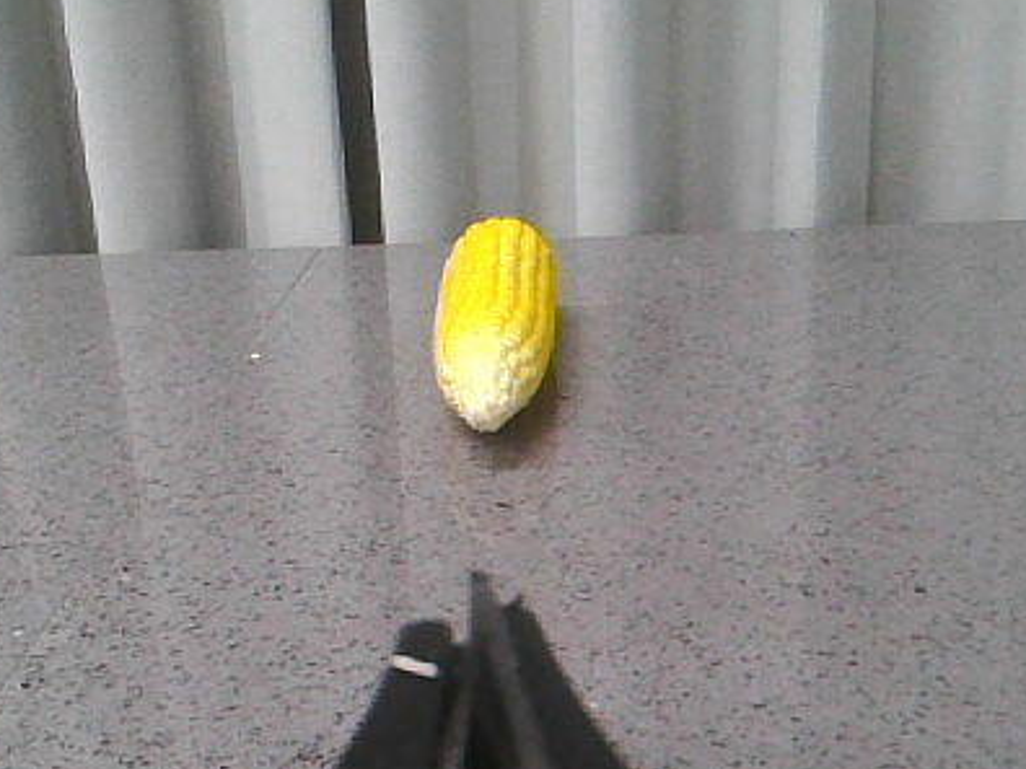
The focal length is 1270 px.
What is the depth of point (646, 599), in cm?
34.6
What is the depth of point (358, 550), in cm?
38.2
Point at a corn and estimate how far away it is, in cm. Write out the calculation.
Pixel: (496, 322)
Edge pixels: (436, 324), (558, 324)
Size in pixels = 558 - 436 = 122 px
Actual size ≈ 4.8 cm
Depth = focal length × actual size / size in pixels = 1270 × 4.8 / 122 = 50.0 cm
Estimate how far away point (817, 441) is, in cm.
44.0
